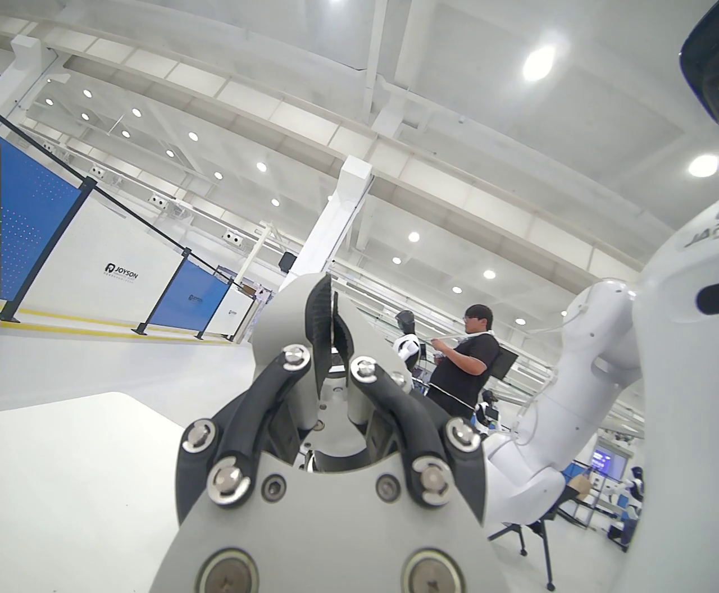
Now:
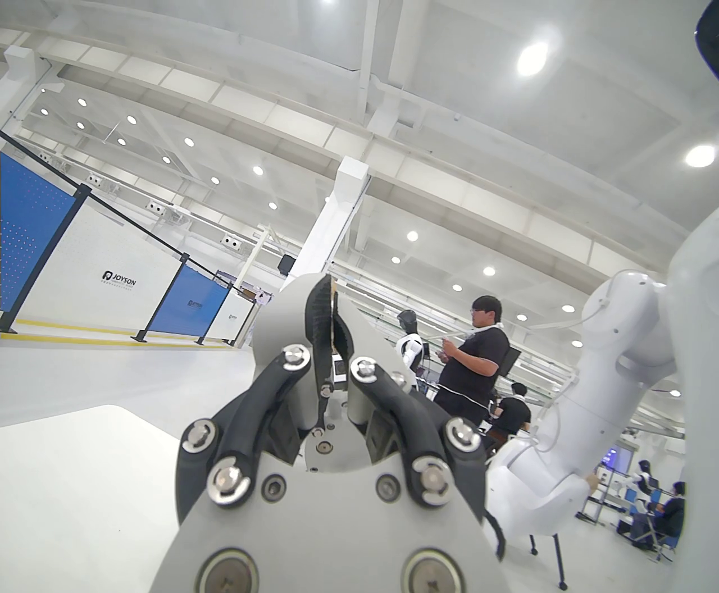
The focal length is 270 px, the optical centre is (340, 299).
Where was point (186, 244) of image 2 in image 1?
[188, 238]
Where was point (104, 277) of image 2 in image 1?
[107, 269]
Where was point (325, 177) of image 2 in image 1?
[328, 175]
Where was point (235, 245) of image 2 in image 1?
[236, 240]
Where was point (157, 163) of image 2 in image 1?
[161, 156]
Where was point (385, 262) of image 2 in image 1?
[385, 262]
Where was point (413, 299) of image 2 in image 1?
[412, 299]
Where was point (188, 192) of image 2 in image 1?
[191, 186]
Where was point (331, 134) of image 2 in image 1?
[335, 133]
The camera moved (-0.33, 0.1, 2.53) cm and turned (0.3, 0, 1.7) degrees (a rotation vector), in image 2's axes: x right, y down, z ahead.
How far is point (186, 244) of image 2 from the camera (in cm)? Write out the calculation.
Same point in image 1: (188, 238)
Lens distortion: small
With the camera's turn undone = (188, 238) rotated by (-0.3, 0, -1.7) degrees = (186, 244)
Parallax in x = 186 - 186 = 0 px, too small to triangulate
Estimated depth: about 742.2 cm
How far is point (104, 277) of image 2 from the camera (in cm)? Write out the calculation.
Same point in image 1: (107, 269)
Lens distortion: too large to triangulate
Estimated depth: about 240.8 cm
